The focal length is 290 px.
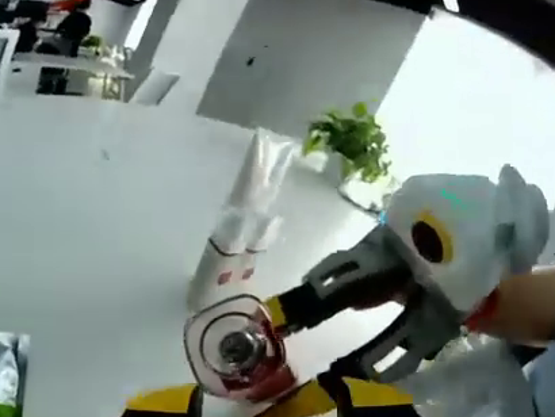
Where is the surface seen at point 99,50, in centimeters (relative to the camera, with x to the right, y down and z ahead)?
(-273.1, -269.2, 346.6)

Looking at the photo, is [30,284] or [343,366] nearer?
[343,366]

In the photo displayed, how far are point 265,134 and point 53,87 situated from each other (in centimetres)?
337.9

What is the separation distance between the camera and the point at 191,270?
32.5cm

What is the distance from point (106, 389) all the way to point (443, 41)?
3.096m

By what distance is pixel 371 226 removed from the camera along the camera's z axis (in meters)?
0.894

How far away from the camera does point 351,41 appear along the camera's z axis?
258.0 cm

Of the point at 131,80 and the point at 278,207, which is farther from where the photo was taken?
the point at 131,80

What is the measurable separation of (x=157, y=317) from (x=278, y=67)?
3.325m

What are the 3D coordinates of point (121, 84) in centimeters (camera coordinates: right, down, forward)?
(-144.0, -124.9, 227.8)

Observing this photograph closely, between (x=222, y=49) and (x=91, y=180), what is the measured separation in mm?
2961

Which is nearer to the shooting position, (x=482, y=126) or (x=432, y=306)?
(x=432, y=306)

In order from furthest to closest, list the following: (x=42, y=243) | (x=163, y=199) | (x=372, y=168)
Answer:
(x=372, y=168) > (x=163, y=199) > (x=42, y=243)

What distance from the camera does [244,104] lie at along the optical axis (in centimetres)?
333.9

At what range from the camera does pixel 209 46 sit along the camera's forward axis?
2652 millimetres

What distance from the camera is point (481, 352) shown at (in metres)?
0.229

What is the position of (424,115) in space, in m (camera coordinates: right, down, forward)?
(1.300, -0.862, 2.229)

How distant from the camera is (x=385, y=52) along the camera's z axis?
94.35 inches

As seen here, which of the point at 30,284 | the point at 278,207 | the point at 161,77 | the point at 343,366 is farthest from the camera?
the point at 161,77

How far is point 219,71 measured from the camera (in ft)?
11.414

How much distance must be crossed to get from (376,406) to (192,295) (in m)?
0.231

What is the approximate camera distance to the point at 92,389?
0.146 meters

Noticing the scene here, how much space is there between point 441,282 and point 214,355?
11.7 cm
